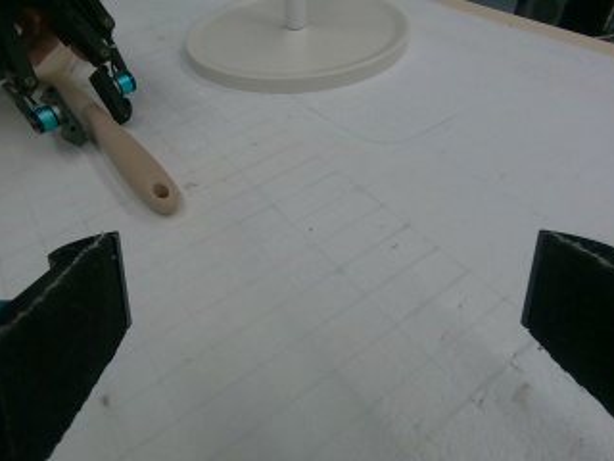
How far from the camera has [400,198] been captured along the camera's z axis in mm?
238

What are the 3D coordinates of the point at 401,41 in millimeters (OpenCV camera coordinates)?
(80, -161, 360)

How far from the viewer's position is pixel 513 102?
304 mm

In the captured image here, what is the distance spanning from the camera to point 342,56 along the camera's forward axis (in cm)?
34.3

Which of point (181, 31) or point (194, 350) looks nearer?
point (194, 350)

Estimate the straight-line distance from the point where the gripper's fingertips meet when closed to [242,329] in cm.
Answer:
8.4

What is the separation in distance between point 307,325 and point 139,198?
13.5 centimetres

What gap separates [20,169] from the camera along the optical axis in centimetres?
27.2

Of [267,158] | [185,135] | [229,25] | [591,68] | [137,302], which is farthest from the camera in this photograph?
[229,25]

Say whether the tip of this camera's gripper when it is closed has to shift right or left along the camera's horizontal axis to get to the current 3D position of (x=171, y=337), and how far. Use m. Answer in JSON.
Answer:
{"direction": "left", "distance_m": 0.061}

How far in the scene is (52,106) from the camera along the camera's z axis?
0.261 m

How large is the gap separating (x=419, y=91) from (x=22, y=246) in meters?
0.287

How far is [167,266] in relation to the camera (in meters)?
0.209

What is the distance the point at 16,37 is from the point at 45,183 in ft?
0.299

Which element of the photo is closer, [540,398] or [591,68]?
[540,398]

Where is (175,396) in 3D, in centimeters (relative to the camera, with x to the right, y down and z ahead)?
(-5.2, 6.6, 16.2)

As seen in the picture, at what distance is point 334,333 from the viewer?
0.180 m

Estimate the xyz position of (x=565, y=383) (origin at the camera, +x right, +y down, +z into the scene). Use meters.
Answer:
(0.097, 0.058, 0.163)

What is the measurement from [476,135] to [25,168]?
30.3cm

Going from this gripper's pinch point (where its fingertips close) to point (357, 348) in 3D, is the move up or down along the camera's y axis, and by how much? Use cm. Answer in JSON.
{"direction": "down", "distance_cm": 4.3}

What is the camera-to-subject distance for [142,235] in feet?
0.738

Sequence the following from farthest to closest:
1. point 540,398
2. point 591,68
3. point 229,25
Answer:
1. point 229,25
2. point 591,68
3. point 540,398

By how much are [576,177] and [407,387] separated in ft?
0.548

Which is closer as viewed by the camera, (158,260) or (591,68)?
(158,260)

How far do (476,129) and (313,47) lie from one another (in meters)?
0.160

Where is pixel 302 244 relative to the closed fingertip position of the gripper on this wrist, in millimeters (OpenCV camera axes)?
(-4, 1, 103)

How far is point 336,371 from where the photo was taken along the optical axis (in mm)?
168
